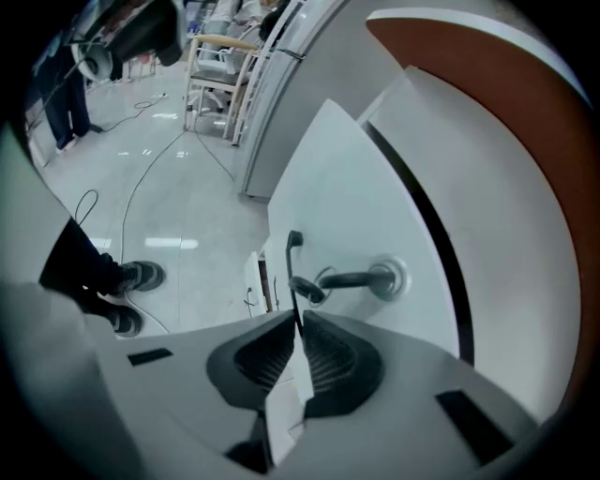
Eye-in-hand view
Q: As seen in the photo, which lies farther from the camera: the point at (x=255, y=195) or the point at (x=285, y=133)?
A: The point at (x=255, y=195).
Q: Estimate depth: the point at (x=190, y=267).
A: 0.501 m.
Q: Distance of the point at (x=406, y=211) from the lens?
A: 0.085 m.
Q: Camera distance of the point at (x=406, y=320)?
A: 0.079 m.
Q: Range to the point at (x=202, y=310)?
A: 0.462 m.
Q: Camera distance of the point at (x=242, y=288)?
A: 0.582 m.
